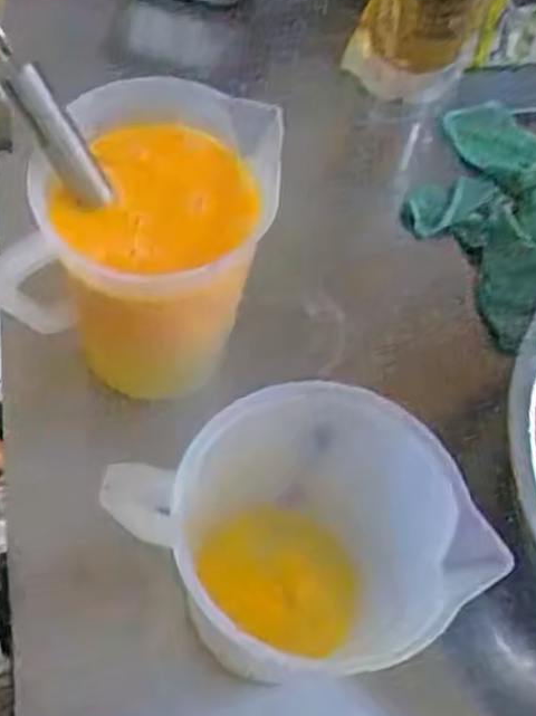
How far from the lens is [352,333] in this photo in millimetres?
754

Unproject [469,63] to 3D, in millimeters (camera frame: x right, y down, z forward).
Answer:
(185, -273, 818)

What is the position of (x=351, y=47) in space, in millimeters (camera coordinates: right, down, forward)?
(74, -280, 785)

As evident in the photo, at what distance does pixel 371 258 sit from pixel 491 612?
308mm

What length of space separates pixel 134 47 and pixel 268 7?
0.505 feet

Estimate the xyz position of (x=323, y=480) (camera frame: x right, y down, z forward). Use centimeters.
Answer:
(3.4, 7.6, 53.6)

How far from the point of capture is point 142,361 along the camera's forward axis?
631mm

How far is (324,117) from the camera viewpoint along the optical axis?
839 mm

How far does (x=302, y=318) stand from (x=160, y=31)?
0.387 m

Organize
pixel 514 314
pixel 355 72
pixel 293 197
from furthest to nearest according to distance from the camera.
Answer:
pixel 293 197 > pixel 355 72 > pixel 514 314

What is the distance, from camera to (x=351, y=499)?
0.529 m

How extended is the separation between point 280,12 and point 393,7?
0.188m

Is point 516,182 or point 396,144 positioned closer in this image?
point 516,182

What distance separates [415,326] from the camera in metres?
0.750

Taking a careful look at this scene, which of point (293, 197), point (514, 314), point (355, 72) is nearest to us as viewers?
point (514, 314)

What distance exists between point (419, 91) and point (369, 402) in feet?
1.511

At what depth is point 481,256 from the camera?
73.7 cm

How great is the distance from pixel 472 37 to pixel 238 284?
0.379 meters

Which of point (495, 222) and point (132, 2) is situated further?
point (132, 2)

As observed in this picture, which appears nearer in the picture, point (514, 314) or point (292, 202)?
point (514, 314)

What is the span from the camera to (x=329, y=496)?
538 mm

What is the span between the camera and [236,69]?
98.2 cm

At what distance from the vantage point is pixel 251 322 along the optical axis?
29.67 inches
